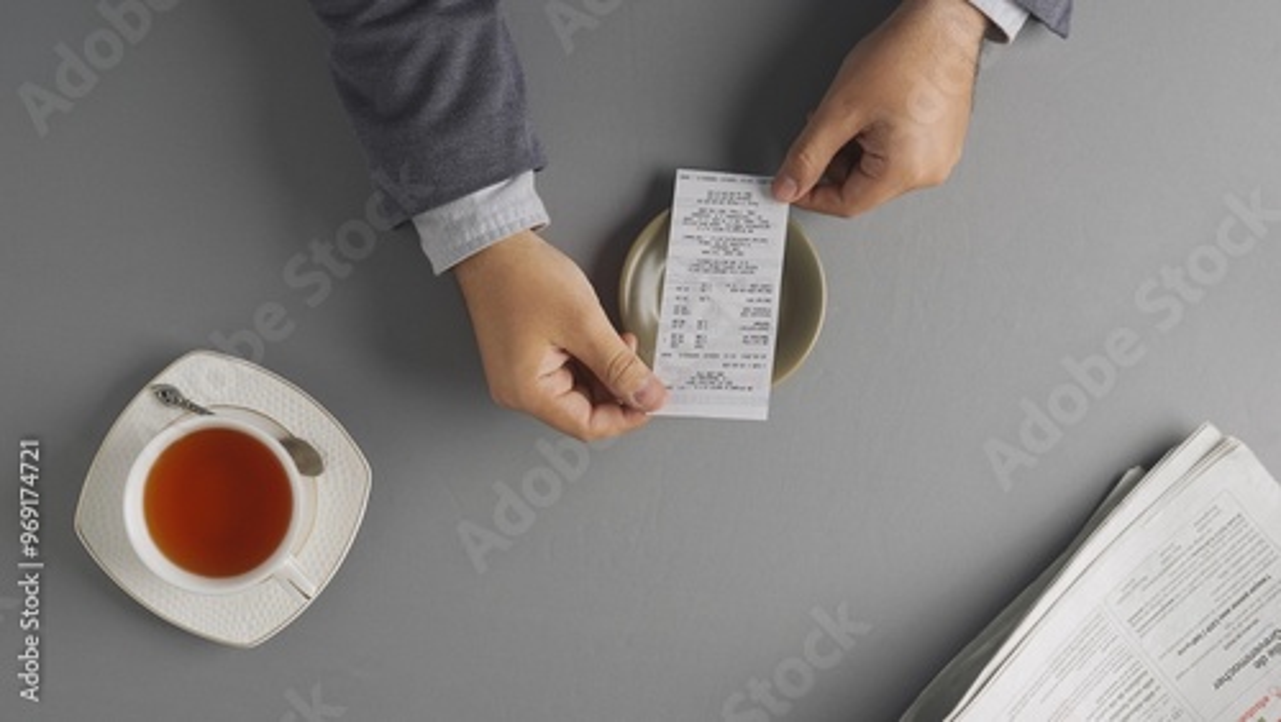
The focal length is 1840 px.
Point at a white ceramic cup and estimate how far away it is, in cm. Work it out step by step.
Location: (213, 582)
Opposite edges: (139, 457), (313, 592)
Span in pixels = sqrt((313 - 139)^2 + (592 - 457)^2) = 220 px
Physical span ≈ 11.9 cm
Distance = focal length * physical span / span in pixels = 1840 * 11.9 / 220 = 99.5 cm
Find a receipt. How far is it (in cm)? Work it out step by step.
Location: (721, 295)
Opposite edges: (713, 416), (728, 175)
Span in pixels = sqrt((728 - 713)^2 + (416 - 175)^2) = 241 px
Physical span ≈ 13.5 cm
Distance = focal length * physical span / span in pixels = 1840 * 13.5 / 241 = 103.1 cm
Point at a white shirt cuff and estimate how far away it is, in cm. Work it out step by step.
Location: (480, 221)
Opposite edges: (424, 247), (536, 195)
Span in pixels = sqrt((536 - 424)^2 + (247 - 195)^2) = 123 px
Physical span ≈ 6.7 cm
Distance = focal length * physical span / span in pixels = 1840 * 6.7 / 123 = 100.2 cm
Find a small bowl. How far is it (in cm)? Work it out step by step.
Location: (790, 305)
Opposite edges: (621, 280), (826, 308)
Span in pixels = sqrt((826 - 621)^2 + (308 - 280)^2) = 207 px
Physical span ≈ 11.6 cm
Distance = focal length * physical span / span in pixels = 1840 * 11.6 / 207 = 103.1 cm
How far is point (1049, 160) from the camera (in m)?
1.04
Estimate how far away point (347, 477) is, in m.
1.03
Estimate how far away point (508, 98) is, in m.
0.98
